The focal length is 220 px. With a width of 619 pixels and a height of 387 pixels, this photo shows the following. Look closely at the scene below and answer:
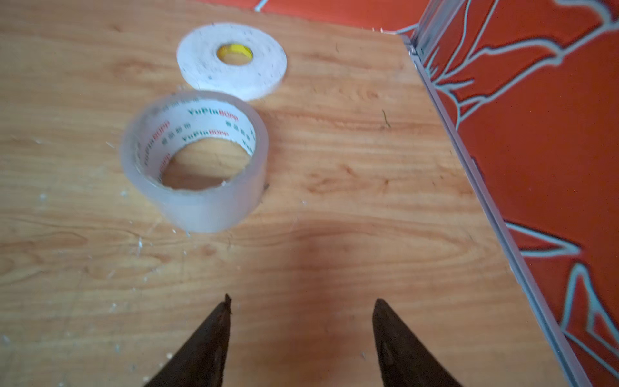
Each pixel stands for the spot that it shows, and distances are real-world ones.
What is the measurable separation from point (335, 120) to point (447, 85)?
255 mm

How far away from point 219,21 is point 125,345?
1.167 ft

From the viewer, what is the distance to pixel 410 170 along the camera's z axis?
0.236 m

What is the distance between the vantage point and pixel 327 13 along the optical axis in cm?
38.9

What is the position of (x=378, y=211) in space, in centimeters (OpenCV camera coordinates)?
(7.1, 2.0, 20.3)

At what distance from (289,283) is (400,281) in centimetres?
9.1

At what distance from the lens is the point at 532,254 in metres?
0.240

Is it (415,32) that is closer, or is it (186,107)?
(186,107)

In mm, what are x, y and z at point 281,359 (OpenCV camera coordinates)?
(-14, 101, 137)

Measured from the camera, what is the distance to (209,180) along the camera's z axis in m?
0.184

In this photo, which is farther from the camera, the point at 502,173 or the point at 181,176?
the point at 502,173

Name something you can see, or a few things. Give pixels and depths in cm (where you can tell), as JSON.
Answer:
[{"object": "clear tape roll", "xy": [197, 161]}, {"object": "white tape roll", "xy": [231, 60], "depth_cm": 26.3}]

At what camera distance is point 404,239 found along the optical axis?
194mm

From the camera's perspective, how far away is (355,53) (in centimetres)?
33.1

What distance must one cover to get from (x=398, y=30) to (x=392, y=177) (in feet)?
1.140

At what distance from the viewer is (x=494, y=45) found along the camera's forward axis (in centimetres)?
29.5

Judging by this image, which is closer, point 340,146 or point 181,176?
point 181,176

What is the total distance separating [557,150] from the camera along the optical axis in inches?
8.99
